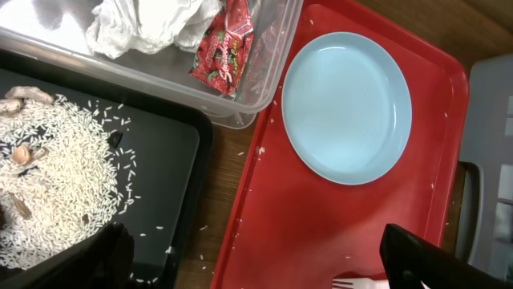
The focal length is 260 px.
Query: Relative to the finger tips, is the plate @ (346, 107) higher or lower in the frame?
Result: higher
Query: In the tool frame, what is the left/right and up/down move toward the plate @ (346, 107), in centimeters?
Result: 11.4 right, 3.1 down
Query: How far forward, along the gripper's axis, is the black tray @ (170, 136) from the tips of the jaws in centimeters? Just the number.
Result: 17.4
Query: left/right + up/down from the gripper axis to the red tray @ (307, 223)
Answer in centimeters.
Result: 6.0 right, 14.8 down
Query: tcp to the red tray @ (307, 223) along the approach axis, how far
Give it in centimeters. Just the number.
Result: 16.7
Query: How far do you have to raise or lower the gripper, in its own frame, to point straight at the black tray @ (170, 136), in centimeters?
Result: 3.7 down
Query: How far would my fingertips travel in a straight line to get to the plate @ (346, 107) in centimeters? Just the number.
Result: 27.5
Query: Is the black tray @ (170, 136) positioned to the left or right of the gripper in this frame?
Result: left
